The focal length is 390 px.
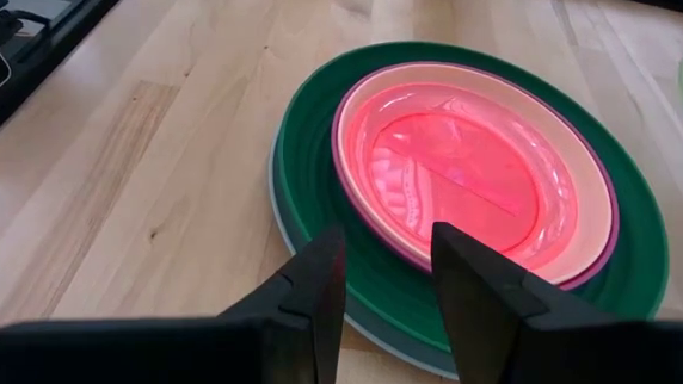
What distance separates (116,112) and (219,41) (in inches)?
4.42

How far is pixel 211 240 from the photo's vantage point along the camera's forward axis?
0.747 feet

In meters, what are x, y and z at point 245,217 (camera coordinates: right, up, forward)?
(-0.058, -0.016, 0.239)

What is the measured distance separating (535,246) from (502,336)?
0.183 meters

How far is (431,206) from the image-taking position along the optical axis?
0.798ft

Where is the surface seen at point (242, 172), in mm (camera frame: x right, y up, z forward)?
(-65, 13, 259)

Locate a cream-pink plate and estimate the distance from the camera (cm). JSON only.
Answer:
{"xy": [566, 148], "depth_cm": 27.0}

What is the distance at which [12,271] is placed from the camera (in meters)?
0.202

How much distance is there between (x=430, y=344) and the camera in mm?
169

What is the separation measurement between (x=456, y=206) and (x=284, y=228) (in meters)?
0.109

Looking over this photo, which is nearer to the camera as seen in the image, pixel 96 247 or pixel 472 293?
pixel 472 293

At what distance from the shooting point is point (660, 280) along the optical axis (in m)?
0.209

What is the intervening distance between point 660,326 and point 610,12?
0.621 m

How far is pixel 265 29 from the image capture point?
360 millimetres

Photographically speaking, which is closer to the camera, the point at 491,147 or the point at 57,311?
the point at 57,311

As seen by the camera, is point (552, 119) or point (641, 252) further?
point (552, 119)

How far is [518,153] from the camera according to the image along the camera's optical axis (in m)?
0.277

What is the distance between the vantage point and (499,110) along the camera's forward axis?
11.47 inches
